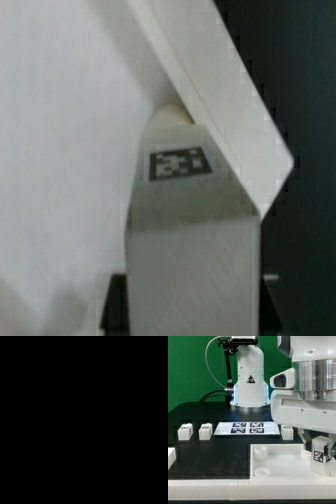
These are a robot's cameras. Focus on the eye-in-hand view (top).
please estimate depth for the surface at 18,120
Close to 134 millimetres.
The surface at 108,258 is how far from the surface at 18,120?
Just about 69 millimetres.
which one closer to camera, the surface at 108,258 or the surface at 21,30?
Pretty sure it's the surface at 21,30.
Measure the straight-line distance from the surface at 279,77 to the surface at 317,210.
Estimated: 61 millimetres.
From the viewpoint of this shot, is the surface at 83,119 under 300 millimetres away? Reply YES or NO.
YES.
Guess how far the surface at 317,210 is from the lens.
The surface at 317,210 sits about 163 millimetres away.
